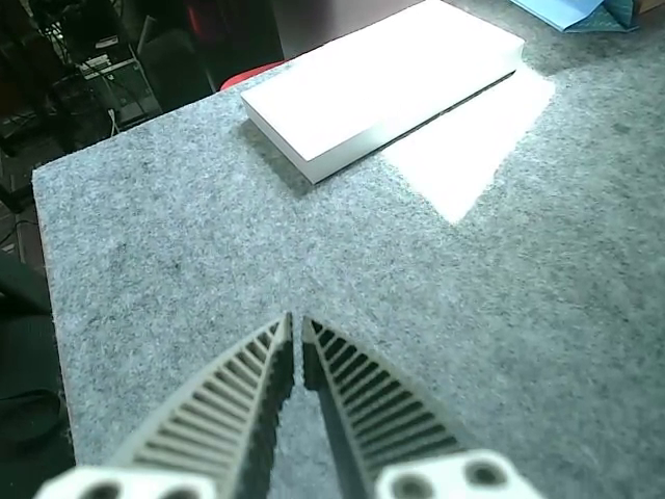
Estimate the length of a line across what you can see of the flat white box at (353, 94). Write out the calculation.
Real span ~ 19.0 cm
Opposite edges: (270, 141), (483, 21)
Apparent span = sqrt((483 - 270)**2 + (141 - 21)**2) = 244 px
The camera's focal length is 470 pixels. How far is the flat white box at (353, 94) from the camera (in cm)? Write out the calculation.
Depth = focal length * real span / apparent span = 470 * 19.0 / 244 = 36.6 cm
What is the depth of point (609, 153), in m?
0.291
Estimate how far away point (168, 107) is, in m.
1.521
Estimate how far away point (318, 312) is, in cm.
25.5
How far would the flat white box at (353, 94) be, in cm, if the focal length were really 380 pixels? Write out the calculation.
Depth = focal length * real span / apparent span = 380 * 19.0 / 244 = 29.6 cm
